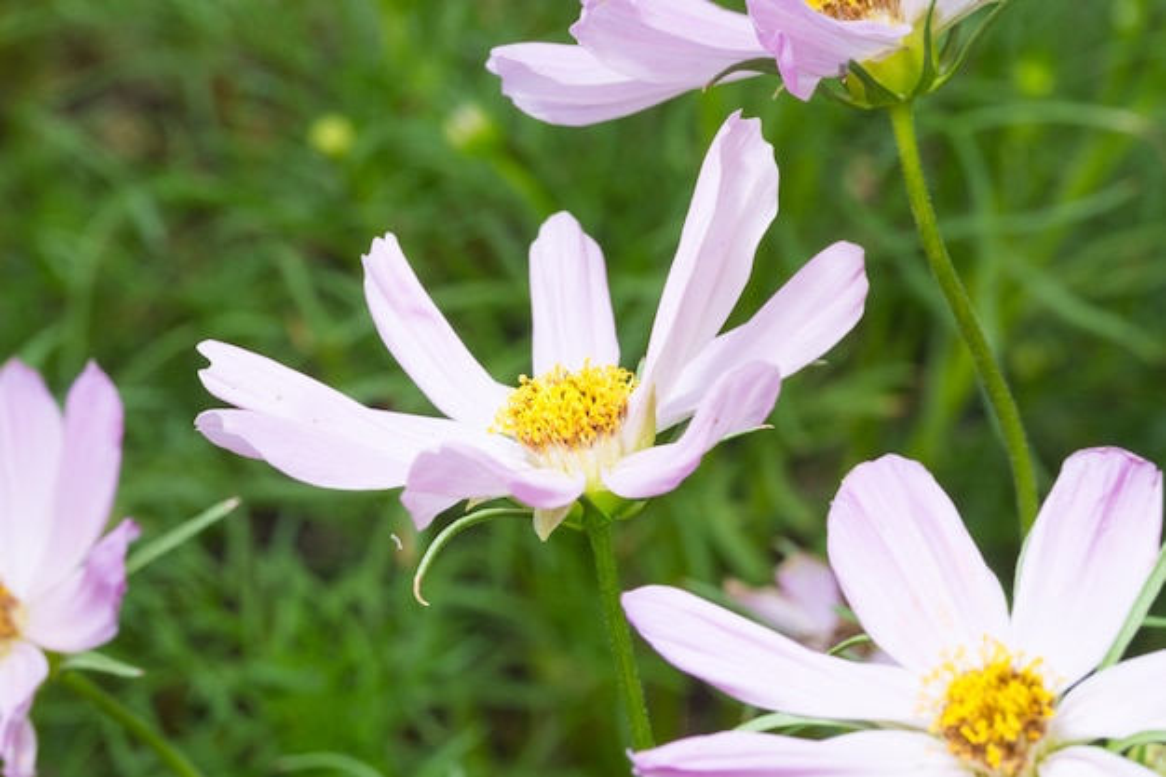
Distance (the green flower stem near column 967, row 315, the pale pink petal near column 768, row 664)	50 millimeters
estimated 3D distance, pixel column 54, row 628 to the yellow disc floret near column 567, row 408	74 millimeters
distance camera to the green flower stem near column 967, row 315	298 millimeters
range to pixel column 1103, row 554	276 millimeters
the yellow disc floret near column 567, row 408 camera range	306 millimeters
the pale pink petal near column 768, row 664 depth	272 millimeters
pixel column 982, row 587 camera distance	283 millimeters
